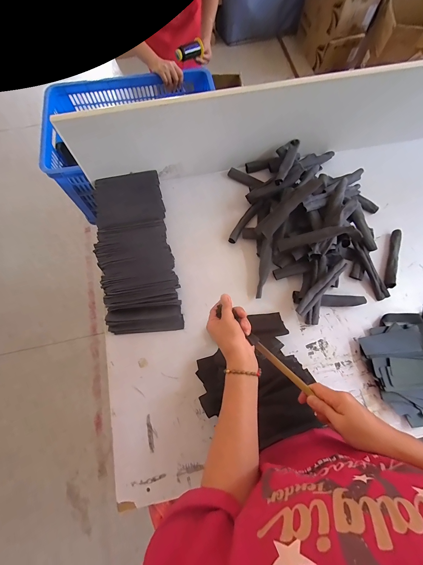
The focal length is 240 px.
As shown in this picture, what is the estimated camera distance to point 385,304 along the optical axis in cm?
68.6

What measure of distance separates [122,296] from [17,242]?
161.5 centimetres

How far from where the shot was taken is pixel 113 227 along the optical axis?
709mm

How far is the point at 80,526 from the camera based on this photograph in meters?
1.147

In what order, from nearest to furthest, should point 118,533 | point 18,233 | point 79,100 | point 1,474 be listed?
point 79,100 < point 118,533 < point 1,474 < point 18,233

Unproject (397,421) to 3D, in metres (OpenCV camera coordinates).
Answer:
(0.453, 0.337, 0.592)

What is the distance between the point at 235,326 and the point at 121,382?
37.4cm

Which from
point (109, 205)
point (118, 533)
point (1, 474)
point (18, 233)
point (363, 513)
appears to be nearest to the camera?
point (363, 513)

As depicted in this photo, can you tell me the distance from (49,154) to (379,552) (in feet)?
3.662

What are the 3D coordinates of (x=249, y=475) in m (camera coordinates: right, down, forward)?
(0.054, 0.273, 0.343)

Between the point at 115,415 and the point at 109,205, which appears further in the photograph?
the point at 109,205

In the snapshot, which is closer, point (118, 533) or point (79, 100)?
point (79, 100)

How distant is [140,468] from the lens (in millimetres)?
565

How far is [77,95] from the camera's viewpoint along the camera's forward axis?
36.30 inches

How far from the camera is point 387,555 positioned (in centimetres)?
18.3

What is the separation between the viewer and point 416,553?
0.182m

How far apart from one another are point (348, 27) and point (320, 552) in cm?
280.2

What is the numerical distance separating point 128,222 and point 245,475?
2.146ft

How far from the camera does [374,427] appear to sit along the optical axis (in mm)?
344

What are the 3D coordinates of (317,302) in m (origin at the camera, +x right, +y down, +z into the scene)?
(0.290, 0.055, 0.667)

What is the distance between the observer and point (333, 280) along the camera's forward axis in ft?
2.144

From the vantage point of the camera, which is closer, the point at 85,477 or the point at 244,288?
the point at 244,288

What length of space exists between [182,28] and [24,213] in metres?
1.518
